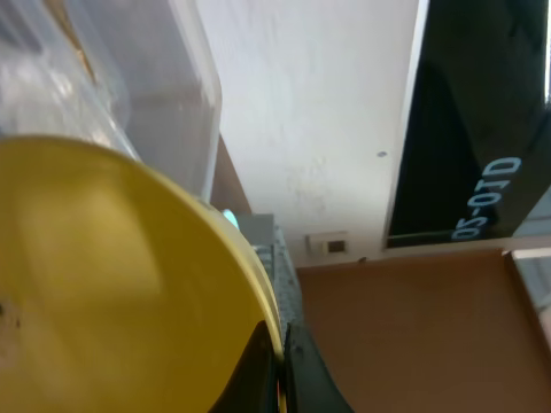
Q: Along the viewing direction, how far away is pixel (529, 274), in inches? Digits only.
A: 51.6
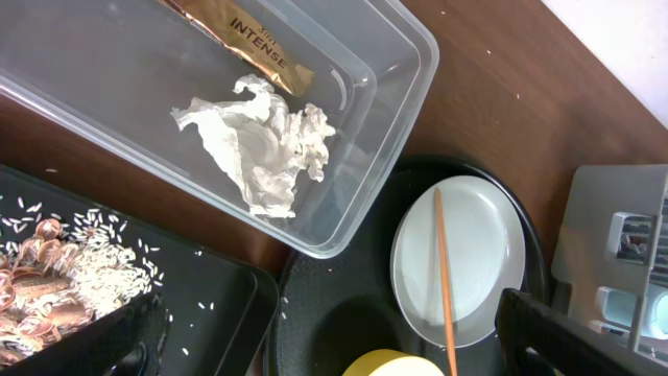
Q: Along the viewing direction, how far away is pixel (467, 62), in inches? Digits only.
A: 16.0
